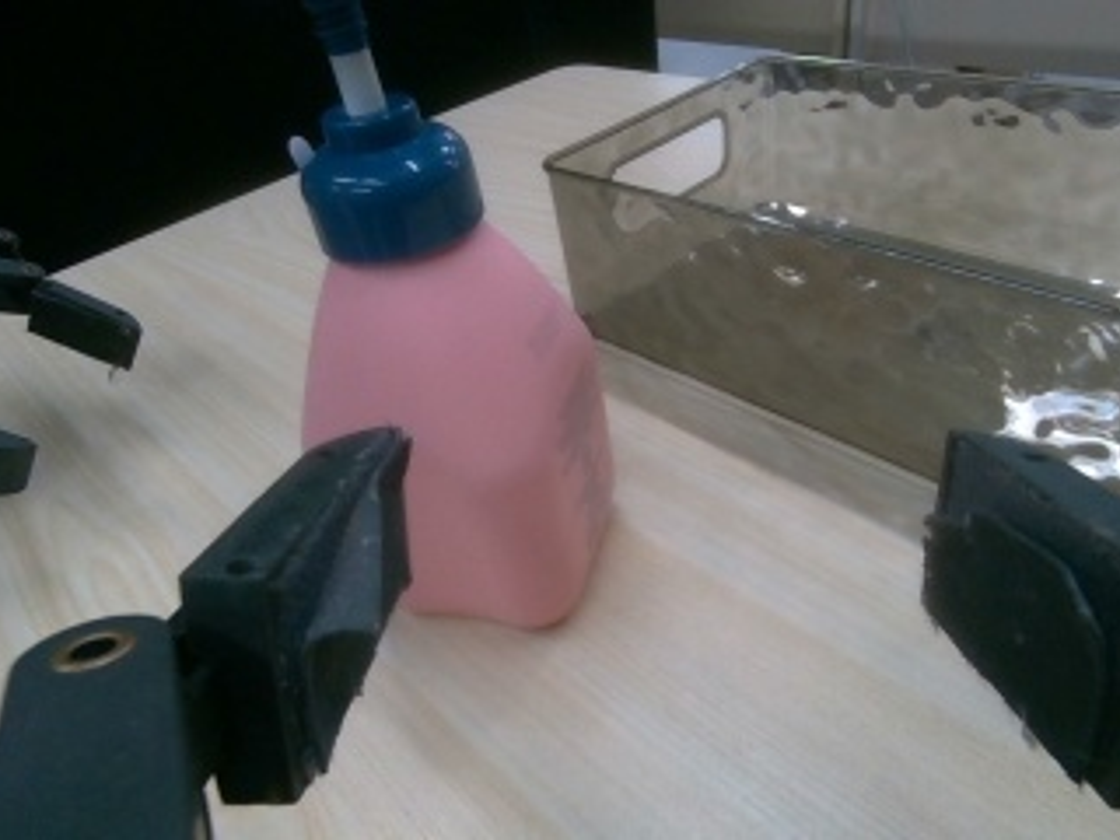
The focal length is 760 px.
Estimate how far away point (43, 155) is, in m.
0.808
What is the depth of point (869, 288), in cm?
21.6
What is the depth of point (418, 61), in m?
1.304
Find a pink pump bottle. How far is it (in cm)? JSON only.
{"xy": [453, 344], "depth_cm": 16.7}
